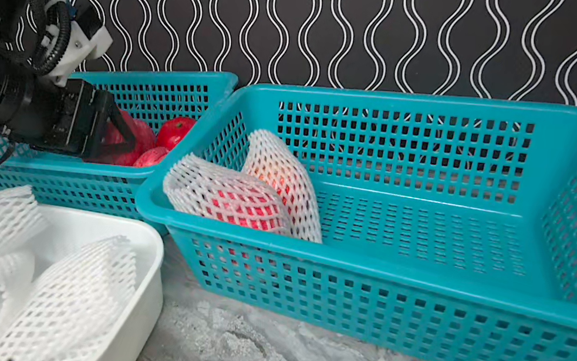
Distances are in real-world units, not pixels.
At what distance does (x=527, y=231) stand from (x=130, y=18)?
550mm

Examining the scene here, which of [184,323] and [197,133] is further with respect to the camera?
[197,133]

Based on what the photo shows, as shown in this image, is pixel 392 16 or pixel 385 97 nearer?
pixel 385 97

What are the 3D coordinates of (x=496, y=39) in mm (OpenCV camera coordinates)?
(226, -148, 491)

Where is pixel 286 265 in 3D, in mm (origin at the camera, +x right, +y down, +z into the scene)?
(-4, 56, 289)

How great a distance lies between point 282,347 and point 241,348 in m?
0.03

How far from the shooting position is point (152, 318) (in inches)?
12.45

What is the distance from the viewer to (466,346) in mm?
283

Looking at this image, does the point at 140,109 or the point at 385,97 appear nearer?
the point at 385,97

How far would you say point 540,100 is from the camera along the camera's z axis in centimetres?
51.6

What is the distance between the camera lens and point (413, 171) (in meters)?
0.46

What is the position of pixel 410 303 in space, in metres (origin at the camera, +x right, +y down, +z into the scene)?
(0.073, 0.072, 0.270)

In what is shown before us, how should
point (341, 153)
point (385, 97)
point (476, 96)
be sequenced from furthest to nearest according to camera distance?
point (476, 96)
point (341, 153)
point (385, 97)

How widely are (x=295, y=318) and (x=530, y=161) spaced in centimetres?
26.8

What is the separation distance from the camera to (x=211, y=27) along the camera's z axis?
0.54 meters

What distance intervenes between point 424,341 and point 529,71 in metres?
0.35

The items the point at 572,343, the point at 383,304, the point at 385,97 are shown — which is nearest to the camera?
the point at 572,343

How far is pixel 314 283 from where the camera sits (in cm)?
28.8

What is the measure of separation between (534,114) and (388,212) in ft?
0.51

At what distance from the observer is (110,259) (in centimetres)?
28.6

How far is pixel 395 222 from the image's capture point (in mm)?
445

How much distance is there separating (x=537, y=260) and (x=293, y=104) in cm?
27.1

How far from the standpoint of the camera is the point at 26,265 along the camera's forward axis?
0.994ft
